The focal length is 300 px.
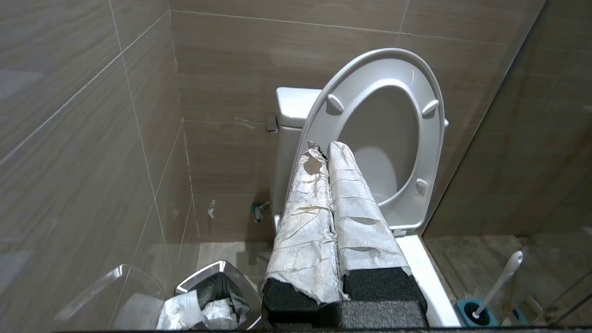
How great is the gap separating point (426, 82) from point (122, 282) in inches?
26.34

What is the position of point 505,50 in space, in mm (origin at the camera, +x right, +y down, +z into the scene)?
(610, -348, 876)

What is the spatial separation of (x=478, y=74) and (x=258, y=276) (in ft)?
3.332

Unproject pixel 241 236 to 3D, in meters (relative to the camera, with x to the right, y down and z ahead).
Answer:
(-0.229, 0.277, 1.252)

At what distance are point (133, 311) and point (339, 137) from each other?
51.9 centimetres

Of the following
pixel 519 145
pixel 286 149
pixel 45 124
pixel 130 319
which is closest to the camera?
pixel 45 124

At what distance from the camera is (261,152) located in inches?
39.76

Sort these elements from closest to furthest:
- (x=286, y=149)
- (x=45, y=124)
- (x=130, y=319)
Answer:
(x=45, y=124) < (x=130, y=319) < (x=286, y=149)

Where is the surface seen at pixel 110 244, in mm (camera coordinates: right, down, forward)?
(-266, 107, 427)

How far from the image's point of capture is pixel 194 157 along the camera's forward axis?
0.989 m

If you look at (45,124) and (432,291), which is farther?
(432,291)

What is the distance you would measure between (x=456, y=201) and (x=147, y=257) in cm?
113.0

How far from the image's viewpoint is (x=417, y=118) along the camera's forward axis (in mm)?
668

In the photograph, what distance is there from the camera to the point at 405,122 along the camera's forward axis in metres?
0.690

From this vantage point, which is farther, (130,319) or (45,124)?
(130,319)

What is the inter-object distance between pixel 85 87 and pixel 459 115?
1029mm

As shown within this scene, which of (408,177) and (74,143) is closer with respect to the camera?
(74,143)

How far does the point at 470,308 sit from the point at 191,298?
850 mm

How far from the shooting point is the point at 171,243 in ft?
2.602

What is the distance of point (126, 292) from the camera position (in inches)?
19.33

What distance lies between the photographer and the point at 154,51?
1.990 ft

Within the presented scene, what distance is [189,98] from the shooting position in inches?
33.85

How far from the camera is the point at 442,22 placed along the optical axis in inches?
31.85
